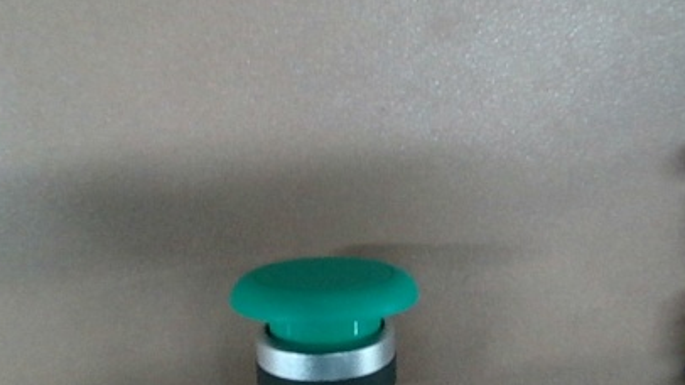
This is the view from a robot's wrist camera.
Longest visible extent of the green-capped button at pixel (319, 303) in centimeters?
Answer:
Probably 3 cm.
